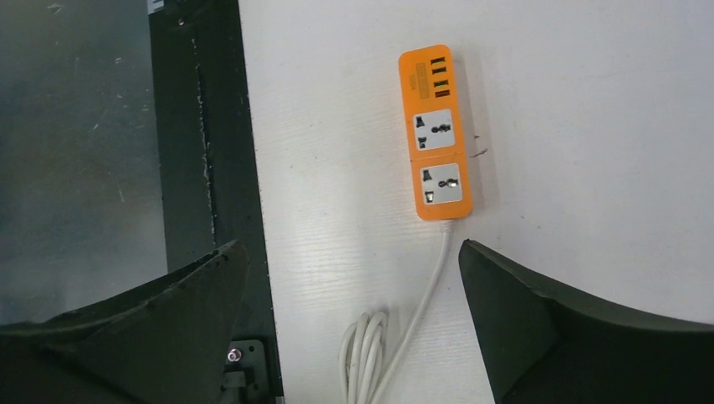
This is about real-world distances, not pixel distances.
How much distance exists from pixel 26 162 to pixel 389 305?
1.723 feet

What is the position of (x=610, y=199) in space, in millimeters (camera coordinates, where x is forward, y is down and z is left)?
(311, -5, -218)

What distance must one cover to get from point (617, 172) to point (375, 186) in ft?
0.699

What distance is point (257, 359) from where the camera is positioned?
39.0 centimetres

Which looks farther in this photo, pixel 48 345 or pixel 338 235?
pixel 338 235

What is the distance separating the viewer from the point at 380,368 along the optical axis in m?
0.341

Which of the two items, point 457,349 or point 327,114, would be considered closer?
point 457,349

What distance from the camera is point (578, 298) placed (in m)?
0.088

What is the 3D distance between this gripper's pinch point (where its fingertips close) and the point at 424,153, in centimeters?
19.6

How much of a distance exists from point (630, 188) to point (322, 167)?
28.0 cm

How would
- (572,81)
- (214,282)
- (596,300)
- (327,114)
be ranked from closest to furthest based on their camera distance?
1. (596,300)
2. (214,282)
3. (572,81)
4. (327,114)

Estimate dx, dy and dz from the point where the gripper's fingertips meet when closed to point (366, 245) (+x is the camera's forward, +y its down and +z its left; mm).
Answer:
(215, 22, -10)

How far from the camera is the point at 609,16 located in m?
0.318

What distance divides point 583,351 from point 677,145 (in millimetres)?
330

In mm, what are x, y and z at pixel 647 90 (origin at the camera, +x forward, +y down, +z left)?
(307, -98, -248)

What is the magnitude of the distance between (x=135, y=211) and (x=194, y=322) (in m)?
0.406

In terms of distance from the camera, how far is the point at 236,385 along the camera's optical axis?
0.393 meters

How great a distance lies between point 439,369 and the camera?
0.341 metres

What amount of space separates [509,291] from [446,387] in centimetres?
28.0

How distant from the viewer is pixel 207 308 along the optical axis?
0.109 m

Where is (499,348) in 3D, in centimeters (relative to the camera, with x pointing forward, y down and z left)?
(11.0, 4.4, -4.3)

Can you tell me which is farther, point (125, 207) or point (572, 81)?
point (125, 207)

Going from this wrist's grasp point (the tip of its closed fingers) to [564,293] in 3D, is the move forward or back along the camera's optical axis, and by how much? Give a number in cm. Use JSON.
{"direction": "back", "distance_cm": 5.8}

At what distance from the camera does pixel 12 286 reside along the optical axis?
48.7 cm

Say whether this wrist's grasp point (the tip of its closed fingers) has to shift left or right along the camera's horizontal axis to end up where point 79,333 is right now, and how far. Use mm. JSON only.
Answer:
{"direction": "left", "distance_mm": 45}

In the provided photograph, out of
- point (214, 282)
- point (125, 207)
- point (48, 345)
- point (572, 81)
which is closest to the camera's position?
point (48, 345)

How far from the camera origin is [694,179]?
296 millimetres
